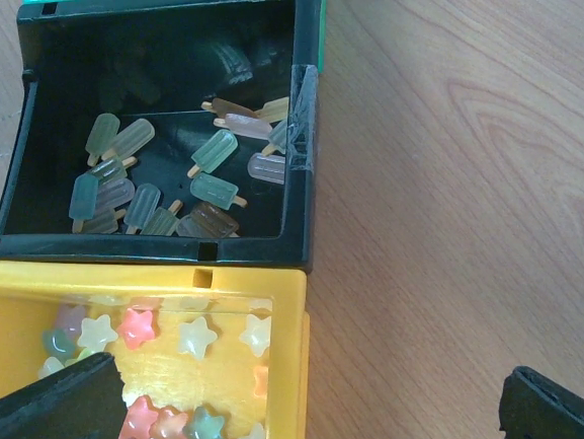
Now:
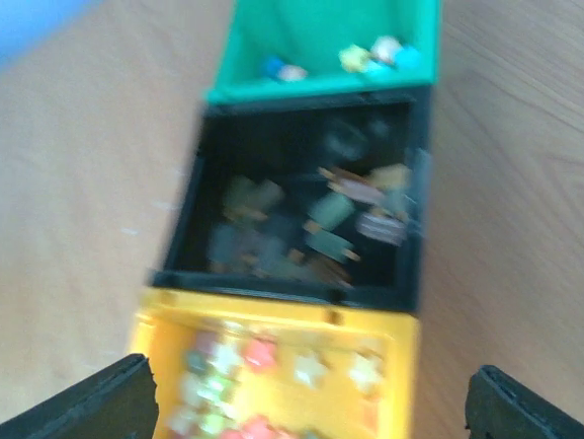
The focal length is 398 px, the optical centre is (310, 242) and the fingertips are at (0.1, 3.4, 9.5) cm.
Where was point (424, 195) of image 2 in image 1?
[310, 118]
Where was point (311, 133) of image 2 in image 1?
[181, 51]
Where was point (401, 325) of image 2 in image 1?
[286, 279]
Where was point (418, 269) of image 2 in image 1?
[306, 210]
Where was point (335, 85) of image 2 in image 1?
out of view
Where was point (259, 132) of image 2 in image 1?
[110, 48]
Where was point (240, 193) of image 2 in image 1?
[103, 133]
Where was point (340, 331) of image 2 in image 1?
[217, 292]
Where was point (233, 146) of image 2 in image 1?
[80, 69]
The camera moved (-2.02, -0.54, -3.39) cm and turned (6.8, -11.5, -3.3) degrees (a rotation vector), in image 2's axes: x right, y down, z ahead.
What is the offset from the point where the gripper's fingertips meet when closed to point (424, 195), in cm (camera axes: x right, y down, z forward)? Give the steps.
Same point in image 1: (310, 118)
Lens distortion: small
Without the rotation = (310, 118) rotated by (-6.8, 11.5, 3.3) degrees = (396, 169)
Shift in x = 396 - 424 = -28 px
Pixels from centre = 396 - 310 = 86 px
Depth = (focal length * move right - pixels from centre * move ahead) / shift = (398 * (-2.02) - 86 * (-3.39)) / (-28) = (-803.96 - (-291.54)) / (-28) = -512.42 / (-28) = 18.3 cm
Right of the camera = (x - centre x) * depth / focal length = (424 - 310) * 18.3 / 398 = 5.2 cm
Down from the camera = (y - centre y) * depth / focal length = (195 - 242) * 18.3 / 398 = -2.2 cm
From the fingertips = (right, down, depth) - fingertips = (5.2, -2.2, 18.3) - (0.1, 3.4, 9.5) = (5.1, -5.6, 8.8) cm
Between the fingers? no
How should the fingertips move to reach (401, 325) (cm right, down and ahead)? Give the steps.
Same point in image 1: (286, 279)
Lens distortion: small
Without the rotation = (286, 279) rotated by (-6.8, 11.5, 3.3) degrees = (363, 329)
Shift in x = 363 - 401 = -38 px
Pixels from centre = 363 - 310 = 53 px
Depth = (focal length * move right - pixels from centre * move ahead) / shift = (398 * (-2.02) - 53 * (-3.39)) / (-38) = (-803.96 - (-179.67)) / (-38) = -624.29 / (-38) = 16.4 cm
Right of the camera = (x - centre x) * depth / focal length = (401 - 310) * 16.4 / 398 = 3.7 cm
Down from the camera = (y - centre y) * depth / focal length = (325 - 242) * 16.4 / 398 = 3.4 cm
From the fingertips = (right, down, depth) - fingertips = (3.7, 3.4, 16.4) - (0.1, 3.4, 9.5) = (3.6, 0.0, 6.9) cm
Between the fingers? no
